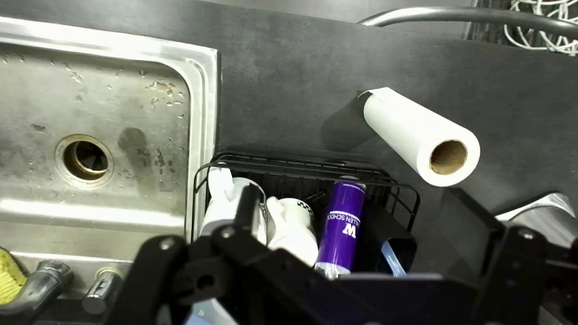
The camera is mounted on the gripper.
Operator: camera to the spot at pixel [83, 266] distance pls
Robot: ~597 millimeters
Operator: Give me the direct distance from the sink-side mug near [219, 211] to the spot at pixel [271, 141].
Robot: ~165 millimeters
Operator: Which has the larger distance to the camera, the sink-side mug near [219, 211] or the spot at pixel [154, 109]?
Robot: the spot at pixel [154, 109]
